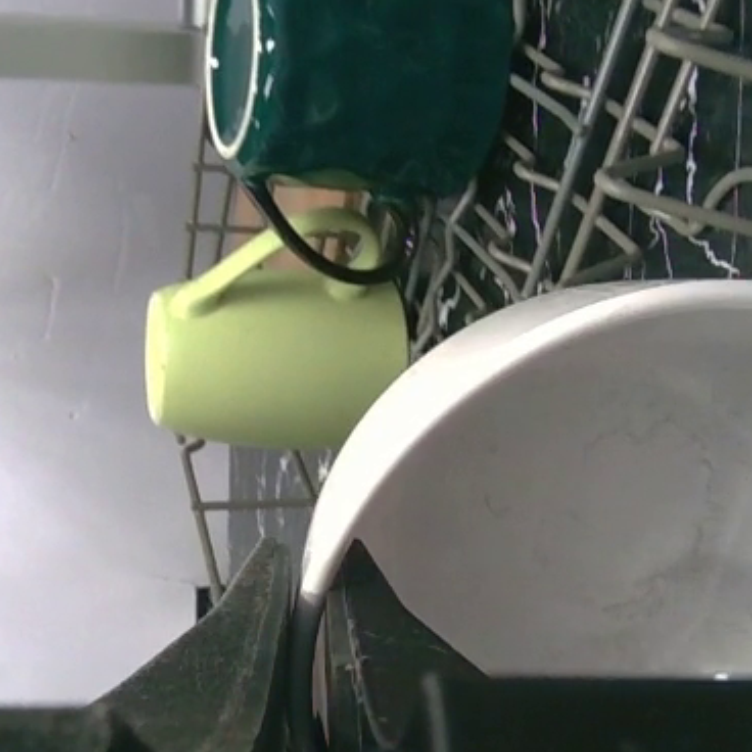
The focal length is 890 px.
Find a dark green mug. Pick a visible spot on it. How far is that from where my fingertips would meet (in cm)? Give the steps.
Where the fingertips would meet: at (275, 547), depth ~ 14.9 cm
Dark green mug: at (360, 39), depth ~ 27.7 cm
Forward = object depth - fingertip depth = 27.7 - 14.9 = 12.8 cm
Right of the fingertips ~ 2.0 cm
Down from the fingertips ~ -14.4 cm
Distance = sqrt(forward**2 + right**2 + down**2) = sqrt(12.8**2 + 2.0**2 + (-14.4)**2) = 19.4 cm
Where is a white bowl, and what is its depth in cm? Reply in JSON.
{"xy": [673, 483], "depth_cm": 15.5}
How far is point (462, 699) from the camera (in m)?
0.035
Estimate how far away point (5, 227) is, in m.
0.729
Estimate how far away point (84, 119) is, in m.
0.726
